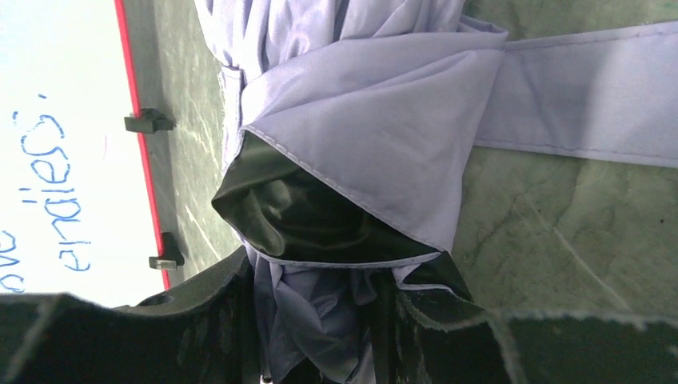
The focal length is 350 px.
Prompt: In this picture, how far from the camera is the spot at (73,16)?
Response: The depth is 29.9cm.

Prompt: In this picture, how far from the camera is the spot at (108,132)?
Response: The depth is 33.6cm.

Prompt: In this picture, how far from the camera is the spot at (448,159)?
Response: The depth is 9.0cm.

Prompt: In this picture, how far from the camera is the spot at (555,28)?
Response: The depth is 8.8cm.

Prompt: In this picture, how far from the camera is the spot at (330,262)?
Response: The depth is 8.5cm.

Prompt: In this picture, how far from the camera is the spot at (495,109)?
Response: The depth is 10.4cm.

